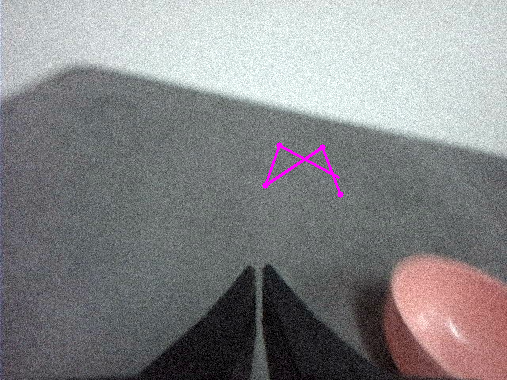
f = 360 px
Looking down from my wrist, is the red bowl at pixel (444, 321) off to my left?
No
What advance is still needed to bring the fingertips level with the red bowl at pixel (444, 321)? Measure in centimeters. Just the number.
12.7
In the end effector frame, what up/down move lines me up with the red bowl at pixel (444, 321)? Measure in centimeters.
down: 12.6
